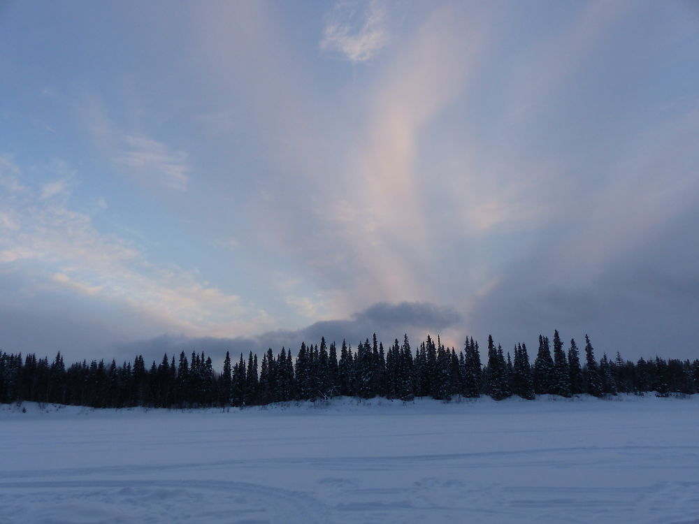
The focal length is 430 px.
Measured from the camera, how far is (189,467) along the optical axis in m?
15.5

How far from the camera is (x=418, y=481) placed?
41.5ft

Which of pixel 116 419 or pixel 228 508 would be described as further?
pixel 116 419

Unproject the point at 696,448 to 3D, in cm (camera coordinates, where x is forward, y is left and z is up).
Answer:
(1786, -1438, -772)

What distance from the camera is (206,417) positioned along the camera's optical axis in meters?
54.8

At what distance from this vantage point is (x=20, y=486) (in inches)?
490

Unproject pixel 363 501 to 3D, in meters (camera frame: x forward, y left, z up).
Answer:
(10.63, -0.34, -5.92)

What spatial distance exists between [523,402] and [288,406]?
4061 centimetres

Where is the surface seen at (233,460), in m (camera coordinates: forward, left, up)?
(16.92, 4.57, -7.78)

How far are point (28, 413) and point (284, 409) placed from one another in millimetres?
41399

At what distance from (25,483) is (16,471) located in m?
2.54

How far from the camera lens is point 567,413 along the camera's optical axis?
155 ft

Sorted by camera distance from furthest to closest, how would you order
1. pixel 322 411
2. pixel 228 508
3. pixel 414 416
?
1. pixel 322 411
2. pixel 414 416
3. pixel 228 508

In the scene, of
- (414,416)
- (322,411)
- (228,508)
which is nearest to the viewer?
(228,508)

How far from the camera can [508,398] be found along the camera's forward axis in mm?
78875

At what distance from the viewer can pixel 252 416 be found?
58219 millimetres

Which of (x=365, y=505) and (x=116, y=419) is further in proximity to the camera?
(x=116, y=419)

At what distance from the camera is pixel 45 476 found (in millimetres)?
13945

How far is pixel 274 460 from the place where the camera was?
657 inches

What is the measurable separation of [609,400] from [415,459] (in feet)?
244

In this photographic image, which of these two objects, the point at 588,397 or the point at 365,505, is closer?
the point at 365,505

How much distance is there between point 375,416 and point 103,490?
4329cm

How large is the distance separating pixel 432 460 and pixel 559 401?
234 feet
